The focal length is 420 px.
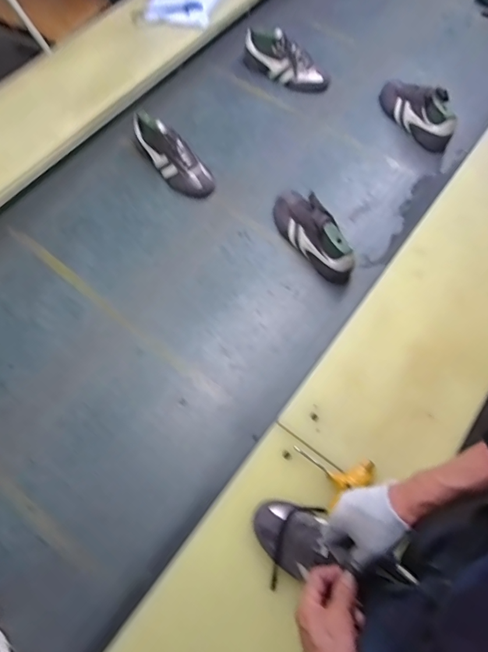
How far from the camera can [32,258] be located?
89.1cm

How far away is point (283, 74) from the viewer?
3.582 ft

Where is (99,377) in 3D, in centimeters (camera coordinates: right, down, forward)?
(-27.2, 9.7, 79.0)

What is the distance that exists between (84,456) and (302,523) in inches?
15.79

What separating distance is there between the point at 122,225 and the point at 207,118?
0.366 meters

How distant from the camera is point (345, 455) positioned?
2.259 feet

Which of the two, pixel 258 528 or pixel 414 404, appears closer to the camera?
pixel 258 528

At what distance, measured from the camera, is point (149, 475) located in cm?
75.1

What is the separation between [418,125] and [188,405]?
2.793 ft

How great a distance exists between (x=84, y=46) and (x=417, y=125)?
85.5 centimetres

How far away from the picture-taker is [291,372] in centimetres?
81.3

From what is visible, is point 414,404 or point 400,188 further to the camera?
point 400,188

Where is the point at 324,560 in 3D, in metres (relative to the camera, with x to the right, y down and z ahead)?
(0.105, 0.307, 0.548)

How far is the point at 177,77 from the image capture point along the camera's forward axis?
1.068 m

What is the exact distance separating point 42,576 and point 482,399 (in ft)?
2.629

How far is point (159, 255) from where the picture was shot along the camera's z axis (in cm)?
90.4

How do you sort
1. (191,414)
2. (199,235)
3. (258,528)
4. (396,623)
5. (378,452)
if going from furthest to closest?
(199,235), (191,414), (378,452), (258,528), (396,623)

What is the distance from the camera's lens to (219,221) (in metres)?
0.929

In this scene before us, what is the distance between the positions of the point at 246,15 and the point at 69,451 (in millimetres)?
1241

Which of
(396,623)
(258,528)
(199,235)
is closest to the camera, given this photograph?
(396,623)

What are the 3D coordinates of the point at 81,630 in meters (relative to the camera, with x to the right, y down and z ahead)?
(-0.256, 0.479, 0.660)

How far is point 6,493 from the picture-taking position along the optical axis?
71.7 cm
